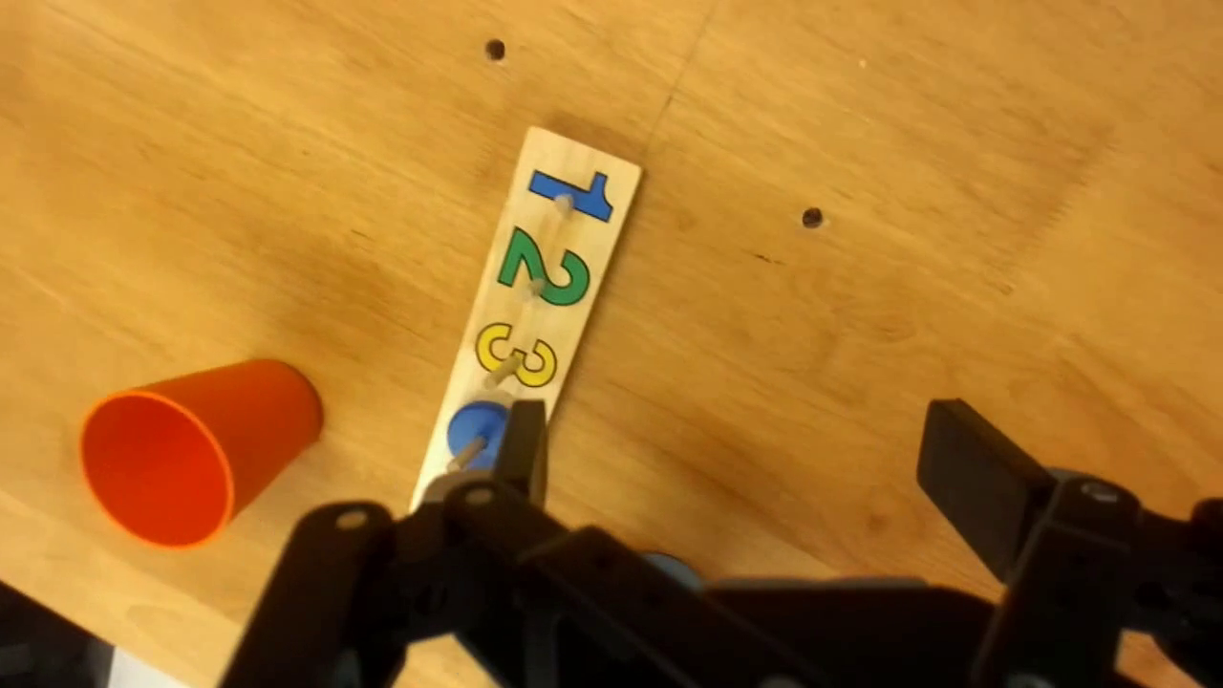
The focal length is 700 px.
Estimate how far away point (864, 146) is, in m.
0.294
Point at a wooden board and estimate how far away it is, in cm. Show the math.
Location: (575, 182)
Edge pixels: (469, 315), (576, 351)
Apparent size = √((576 − 469)² + (351 − 315)²) = 113 px
Real size ≈ 5.5 cm
Distance from the camera = focal length × real size ÷ apparent size = 700 × 5.5 ÷ 113 = 34.1 cm
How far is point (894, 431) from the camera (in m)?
0.324
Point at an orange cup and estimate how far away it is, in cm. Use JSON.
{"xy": [163, 440], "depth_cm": 35.3}
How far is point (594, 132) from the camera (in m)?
0.315
